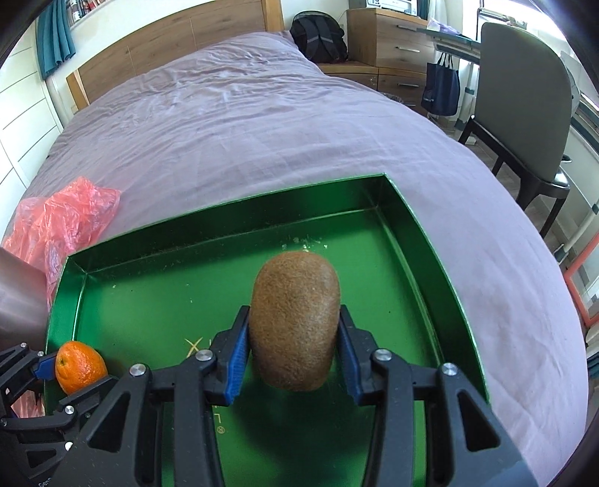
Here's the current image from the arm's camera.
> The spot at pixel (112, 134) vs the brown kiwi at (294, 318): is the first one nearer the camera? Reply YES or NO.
NO
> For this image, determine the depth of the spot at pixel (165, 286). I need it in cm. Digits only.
15.3
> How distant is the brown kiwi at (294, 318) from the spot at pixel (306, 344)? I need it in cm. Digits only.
1.2
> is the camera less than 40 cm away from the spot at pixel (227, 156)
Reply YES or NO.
YES
